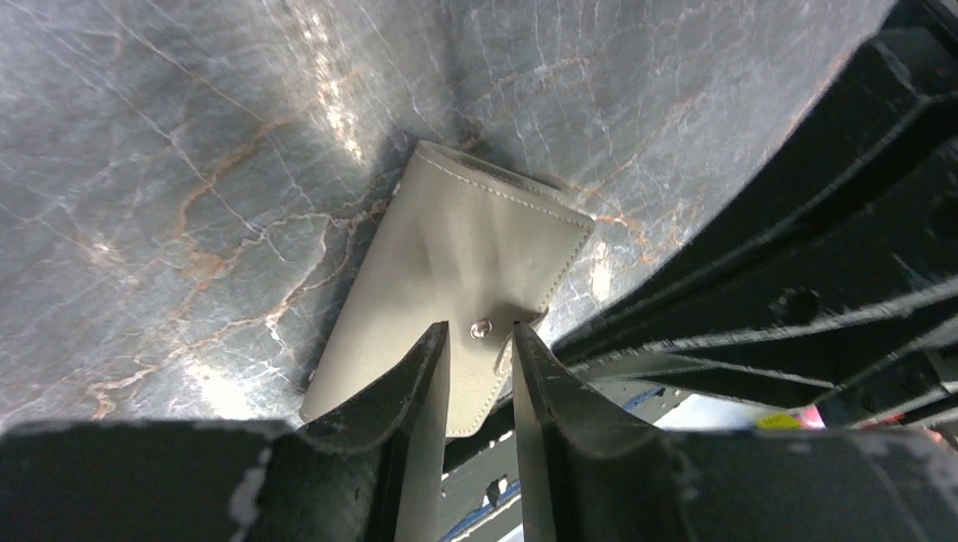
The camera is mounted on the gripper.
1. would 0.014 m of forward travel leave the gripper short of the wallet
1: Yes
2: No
1
